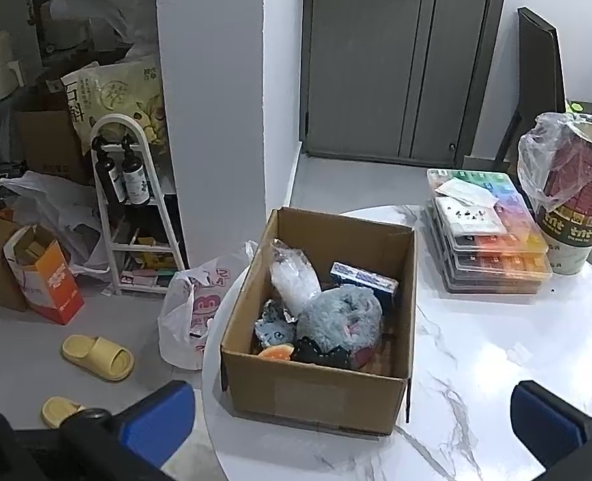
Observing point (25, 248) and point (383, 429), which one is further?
point (25, 248)

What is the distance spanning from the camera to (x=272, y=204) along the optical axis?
57.14 inches

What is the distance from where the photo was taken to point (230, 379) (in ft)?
1.309

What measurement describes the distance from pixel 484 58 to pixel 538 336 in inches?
65.40

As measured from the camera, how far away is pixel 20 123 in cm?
154.9

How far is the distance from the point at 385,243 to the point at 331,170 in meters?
1.635

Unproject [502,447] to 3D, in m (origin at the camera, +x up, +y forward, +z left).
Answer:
(-0.200, 0.406, -0.196)

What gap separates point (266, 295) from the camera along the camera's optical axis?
0.518 metres

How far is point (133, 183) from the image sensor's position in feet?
3.991

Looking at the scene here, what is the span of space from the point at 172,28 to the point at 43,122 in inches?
30.89

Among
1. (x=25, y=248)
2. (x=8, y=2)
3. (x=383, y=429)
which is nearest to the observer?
(x=383, y=429)

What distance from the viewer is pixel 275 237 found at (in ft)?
1.749

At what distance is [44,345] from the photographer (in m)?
1.359

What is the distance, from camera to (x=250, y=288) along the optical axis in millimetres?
453

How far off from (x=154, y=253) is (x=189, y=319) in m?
0.399

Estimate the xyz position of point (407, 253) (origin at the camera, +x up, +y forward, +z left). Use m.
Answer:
(-0.014, 0.515, -0.120)

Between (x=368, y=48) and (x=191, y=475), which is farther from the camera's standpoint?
(x=368, y=48)

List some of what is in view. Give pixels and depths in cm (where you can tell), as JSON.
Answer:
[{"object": "blue packet", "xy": [363, 281], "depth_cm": 50.7}, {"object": "crumpled clear bag", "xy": [295, 274]}, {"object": "grey fluffy plush", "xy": [340, 317], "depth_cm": 45.1}, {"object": "round white marble table", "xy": [523, 356], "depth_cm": 49.2}, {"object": "open cardboard box", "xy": [321, 395], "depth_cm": 38.6}, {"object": "small blue-grey plush", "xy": [273, 331], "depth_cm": 47.8}]
